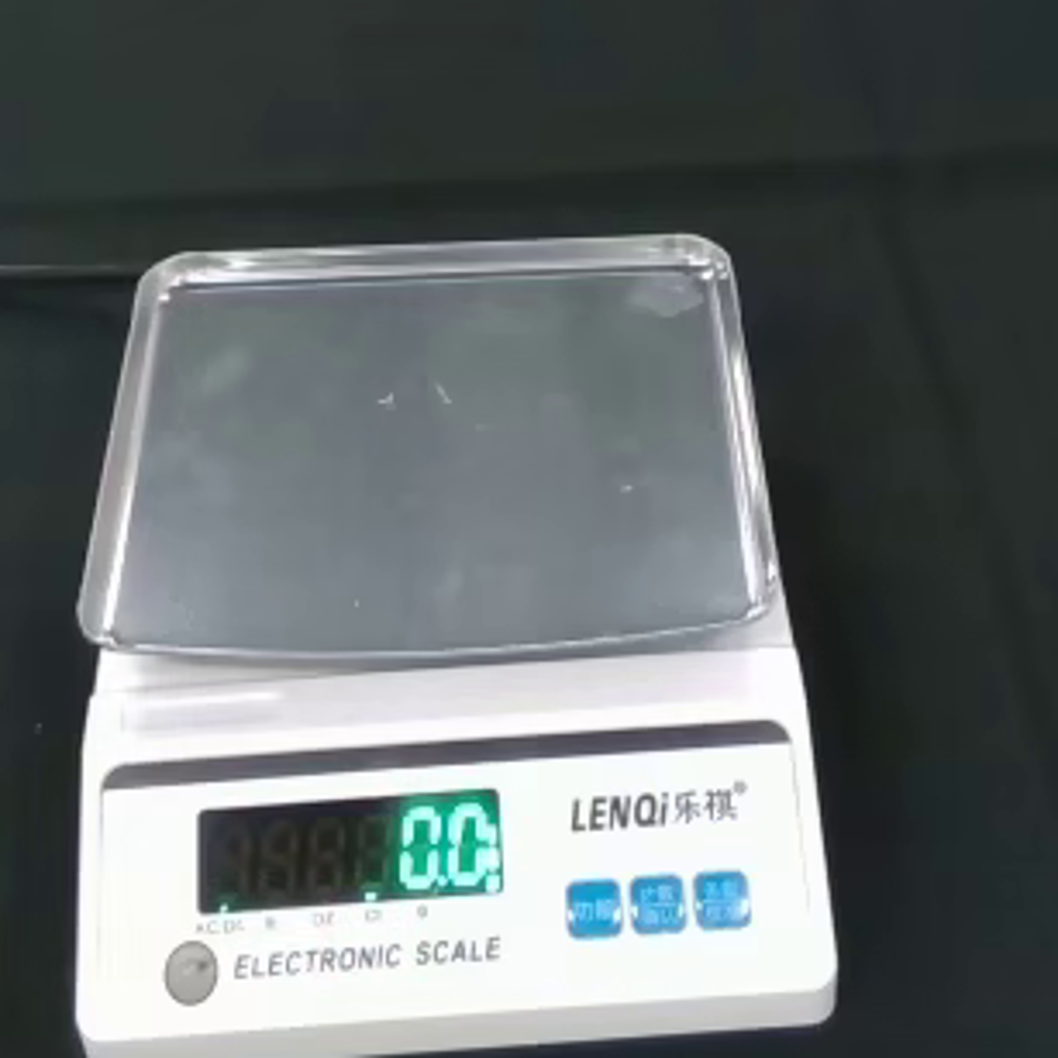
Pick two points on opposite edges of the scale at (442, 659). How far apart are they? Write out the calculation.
Physical size ≈ 18.4 cm
Edges: (97, 669), (788, 620)
Size in pixels = √((788 - 97)² + (669 - 620)²) = 693 px
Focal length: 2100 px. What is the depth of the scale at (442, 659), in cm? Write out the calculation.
Depth = focal length · physical size / size in pixels = 2100 · 18.4 / 693 = 55.8 cm
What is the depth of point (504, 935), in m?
0.529
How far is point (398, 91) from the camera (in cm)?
85.3
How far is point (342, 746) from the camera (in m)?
0.546
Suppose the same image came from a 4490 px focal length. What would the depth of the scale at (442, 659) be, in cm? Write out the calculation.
Depth = focal length · physical size / size in pixels = 4490 · 18.4 / 693 = 119.2 cm
